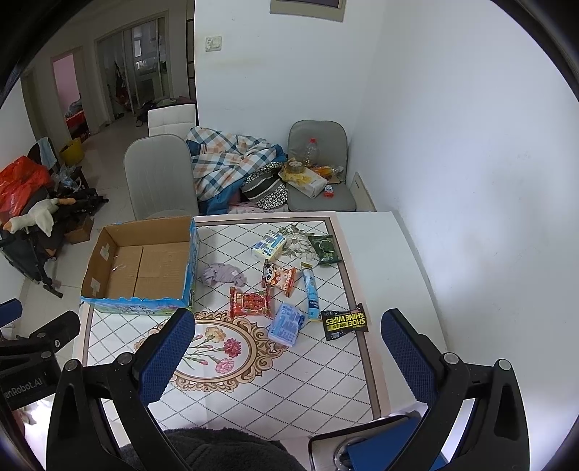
does the spot at (301, 409) sit further than 17 centimetres away from the lens
Write 1 for yes and 0 for no.

1

From where the camera stands, is the spot at (208, 263) or the spot at (373, 110) closer?

The spot at (208, 263).

Depth estimate for the spot at (415, 82), please. Answer in centimetres.

55.6 centimetres.

Which object has the greater depth, the spot at (346, 303) or the spot at (206, 130)?

The spot at (206, 130).

Q: distance between the spot at (346, 303) and the spot at (208, 263) in centimetres?

38.9 centimetres.

How far does the spot at (132, 83) lie from the point of view of this shot in centimetres?

247.0 centimetres.

